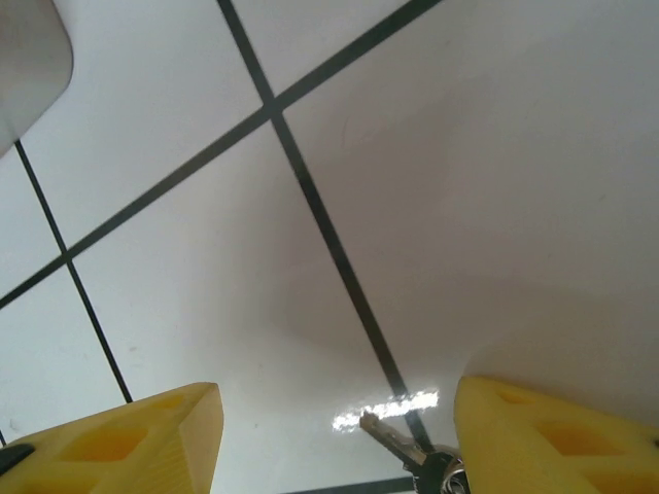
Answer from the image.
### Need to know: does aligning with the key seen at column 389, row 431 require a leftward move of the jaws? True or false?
false

